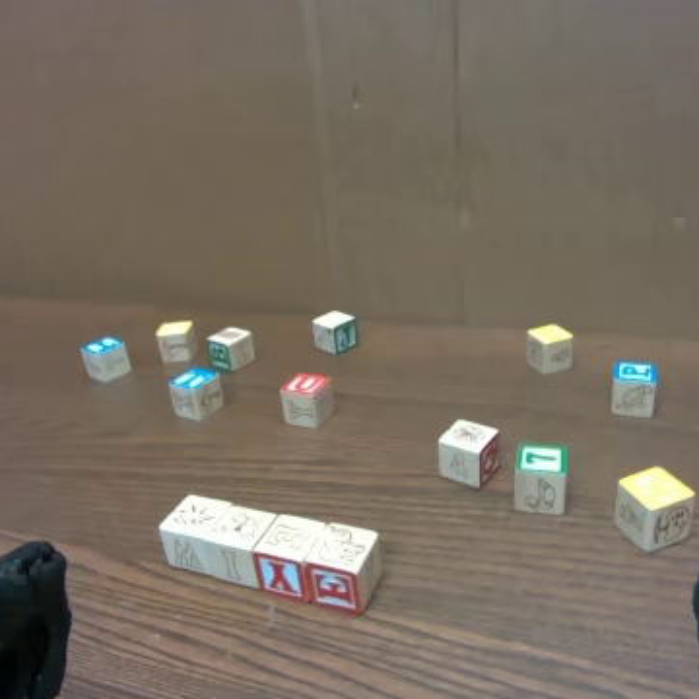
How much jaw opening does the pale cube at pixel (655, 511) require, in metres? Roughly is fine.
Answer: Just about 0.05 m.
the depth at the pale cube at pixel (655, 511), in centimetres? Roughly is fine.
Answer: Around 33 cm.
